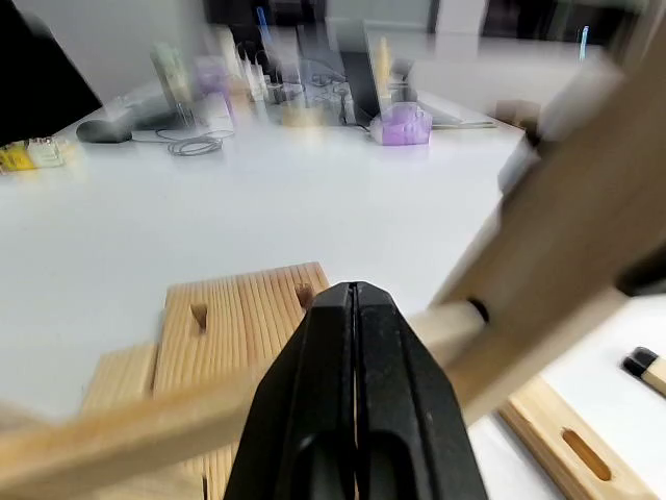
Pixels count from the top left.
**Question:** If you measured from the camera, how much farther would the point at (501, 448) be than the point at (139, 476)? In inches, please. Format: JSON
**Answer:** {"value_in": 4.6}

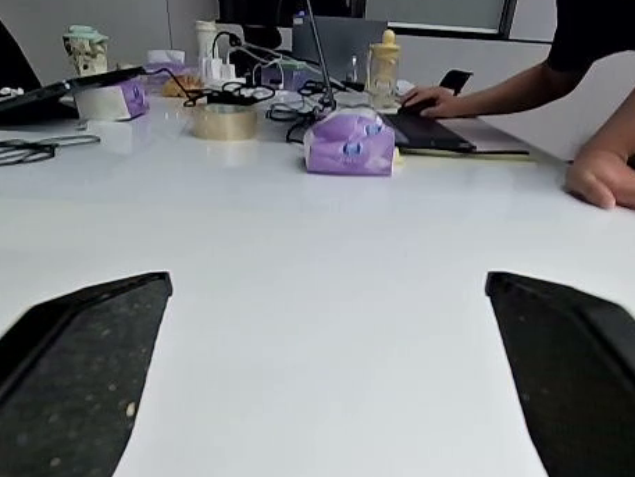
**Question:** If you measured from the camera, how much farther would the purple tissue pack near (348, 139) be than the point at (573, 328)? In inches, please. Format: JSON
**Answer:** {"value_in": 19.2}

